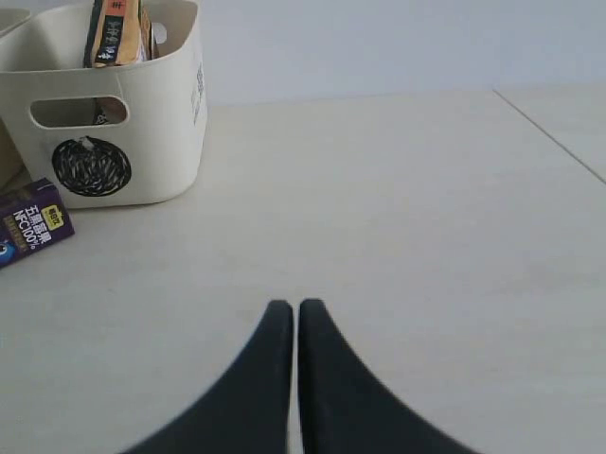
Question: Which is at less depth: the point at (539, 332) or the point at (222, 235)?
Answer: The point at (539, 332)

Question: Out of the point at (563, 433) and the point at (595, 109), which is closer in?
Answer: The point at (563, 433)

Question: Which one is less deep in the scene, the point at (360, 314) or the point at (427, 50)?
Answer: The point at (360, 314)

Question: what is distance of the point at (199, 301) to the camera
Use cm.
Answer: 35.9 cm

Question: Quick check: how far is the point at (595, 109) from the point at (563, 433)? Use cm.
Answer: 49.0 cm

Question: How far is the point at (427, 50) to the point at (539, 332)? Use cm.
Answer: 43.5 cm

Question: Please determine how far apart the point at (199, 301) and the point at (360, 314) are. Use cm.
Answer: 12.3 cm

